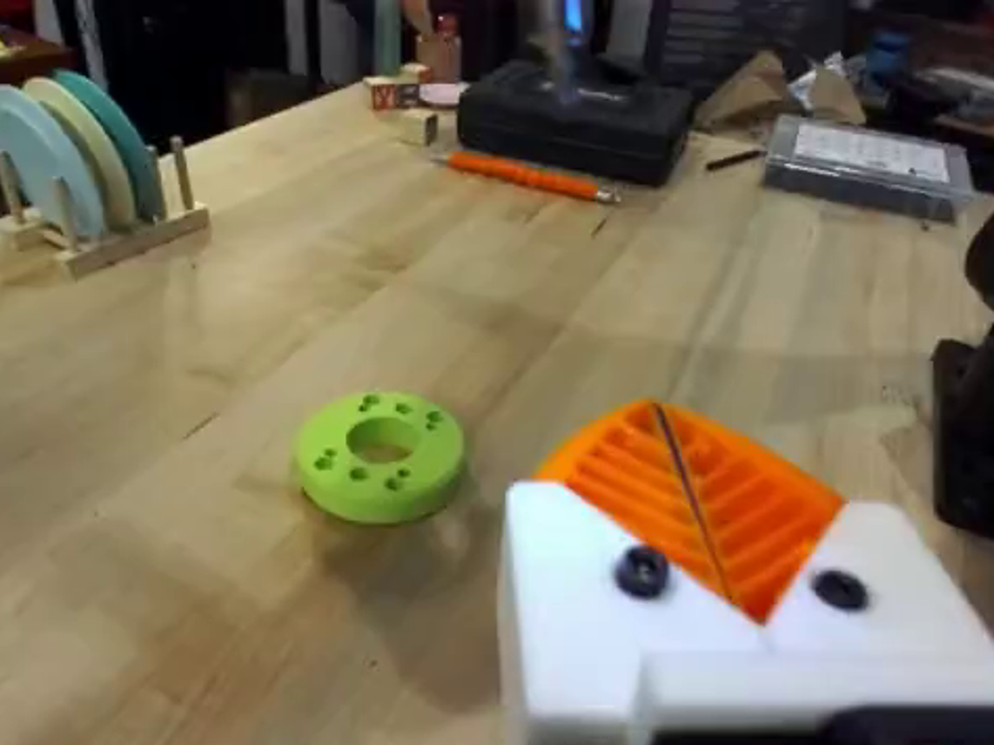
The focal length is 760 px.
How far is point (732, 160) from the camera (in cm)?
86.5
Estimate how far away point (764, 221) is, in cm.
73.1
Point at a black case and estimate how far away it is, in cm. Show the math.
Location: (613, 135)
Opposite edges: (462, 100), (685, 141)
Size in pixels = sqrt((685 - 462)^2 + (141 - 100)^2) = 227 px
True size ≈ 23.6 cm
Depth = focal length * true size / size in pixels = 760 * 23.6 / 227 = 79.0 cm
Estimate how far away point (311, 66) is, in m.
3.289
